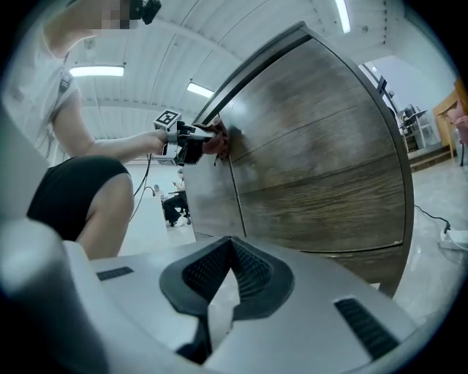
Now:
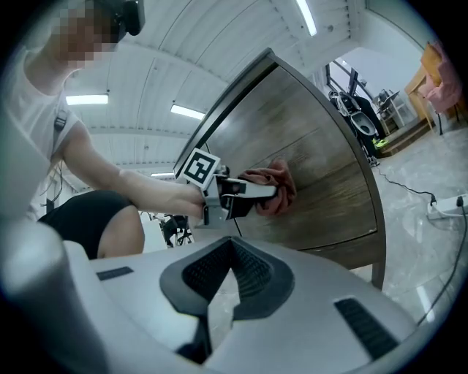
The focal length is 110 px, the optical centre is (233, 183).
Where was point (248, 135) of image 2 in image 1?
[268, 107]
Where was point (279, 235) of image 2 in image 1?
[286, 232]
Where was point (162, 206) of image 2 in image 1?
moved
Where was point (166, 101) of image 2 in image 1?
[183, 78]
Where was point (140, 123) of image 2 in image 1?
[154, 99]
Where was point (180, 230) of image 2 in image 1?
[181, 211]
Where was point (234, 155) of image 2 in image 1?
[247, 129]
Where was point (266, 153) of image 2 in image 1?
[287, 128]
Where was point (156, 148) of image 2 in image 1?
hidden
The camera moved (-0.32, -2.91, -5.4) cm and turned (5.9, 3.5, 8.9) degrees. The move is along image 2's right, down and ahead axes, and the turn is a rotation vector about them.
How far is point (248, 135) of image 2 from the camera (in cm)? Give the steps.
Match in image 1: (268, 107)
Lens distortion: too large to triangulate
Depth ≈ 30.2 cm
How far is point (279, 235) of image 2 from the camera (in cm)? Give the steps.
Match in image 1: (286, 232)
Lens distortion: too large to triangulate
Depth ≈ 27.0 cm
